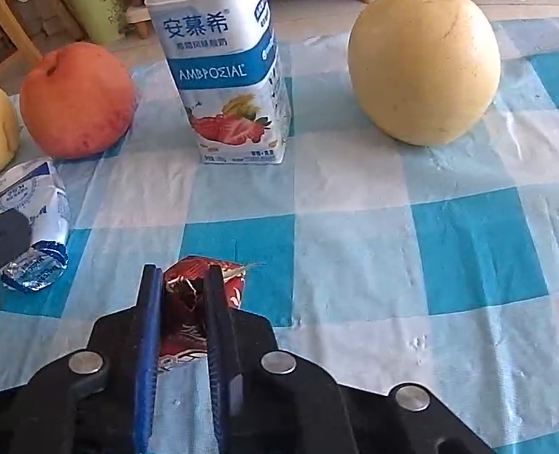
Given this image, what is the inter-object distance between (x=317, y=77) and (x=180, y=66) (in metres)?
0.112

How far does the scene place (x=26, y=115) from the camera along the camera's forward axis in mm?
232

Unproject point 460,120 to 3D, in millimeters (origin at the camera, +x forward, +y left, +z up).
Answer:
(190, -89, 47)

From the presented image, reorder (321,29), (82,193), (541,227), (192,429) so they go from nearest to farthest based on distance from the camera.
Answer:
1. (192,429)
2. (541,227)
3. (82,193)
4. (321,29)

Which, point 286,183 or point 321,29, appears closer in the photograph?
point 286,183

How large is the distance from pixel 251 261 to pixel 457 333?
96mm

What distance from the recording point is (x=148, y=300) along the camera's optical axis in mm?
96

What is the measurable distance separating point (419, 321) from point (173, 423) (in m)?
0.104

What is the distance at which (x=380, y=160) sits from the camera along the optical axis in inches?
8.64

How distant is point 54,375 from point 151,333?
0.023m

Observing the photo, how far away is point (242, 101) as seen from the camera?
19.8 cm

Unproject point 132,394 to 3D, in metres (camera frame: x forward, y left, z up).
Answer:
(0.069, 0.024, -0.030)

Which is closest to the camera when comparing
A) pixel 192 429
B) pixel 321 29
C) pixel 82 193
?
pixel 192 429

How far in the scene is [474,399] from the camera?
0.141 metres

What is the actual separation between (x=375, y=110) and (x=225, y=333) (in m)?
0.157

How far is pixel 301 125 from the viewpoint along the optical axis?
245 millimetres

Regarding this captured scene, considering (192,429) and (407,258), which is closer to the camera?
(192,429)

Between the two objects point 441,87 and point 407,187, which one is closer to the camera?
point 441,87

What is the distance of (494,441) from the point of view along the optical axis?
0.130m

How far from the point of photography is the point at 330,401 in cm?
6.9

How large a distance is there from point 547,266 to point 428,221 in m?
0.062

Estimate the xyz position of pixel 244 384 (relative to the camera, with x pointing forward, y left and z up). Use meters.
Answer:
(0.077, 0.005, -0.030)

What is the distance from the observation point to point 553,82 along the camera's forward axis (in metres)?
0.230
